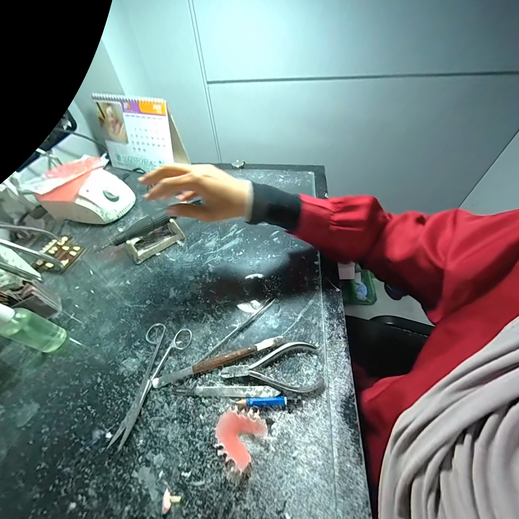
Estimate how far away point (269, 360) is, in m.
0.283
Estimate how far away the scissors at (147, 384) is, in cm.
28.8
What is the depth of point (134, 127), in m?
0.526
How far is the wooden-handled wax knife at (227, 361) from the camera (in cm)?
29.4
